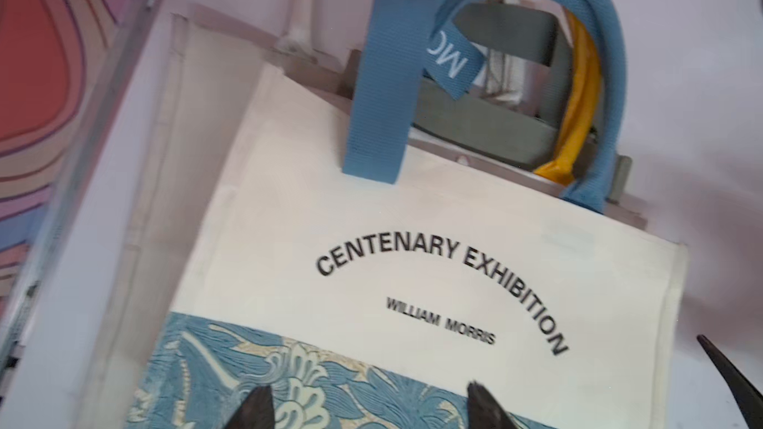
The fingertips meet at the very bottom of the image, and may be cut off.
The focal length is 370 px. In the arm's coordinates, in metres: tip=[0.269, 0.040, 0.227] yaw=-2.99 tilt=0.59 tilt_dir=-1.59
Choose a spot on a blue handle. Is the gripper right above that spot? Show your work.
Blue handle: at (377, 84)
Going straight down, the gripper lands at: (340, 305)
Error right in the image ≈ 0.021 m
Error up in the image ≈ 0.128 m
Image right, in the arm's axes = (cos(yaw), sin(yaw)) = (cos(-2.99), sin(-2.99)) = (-0.989, -0.151)
Image up, in the arm's axes = (-sin(yaw), cos(yaw)) = (0.151, -0.989)
Move = error right · image right + error up · image up = 0.021 · (-0.989, -0.151) + 0.128 · (0.151, -0.989) = (-0.001, -0.130) m
Goal = tip + move = (0.269, 0.040) + (-0.001, -0.130) = (0.268, -0.090) m
Length of the move = √((-0.001)² + (-0.130)²) = 0.130 m
Lined up (within 0.02 m)? 0.130 ≥ 0.02, so no
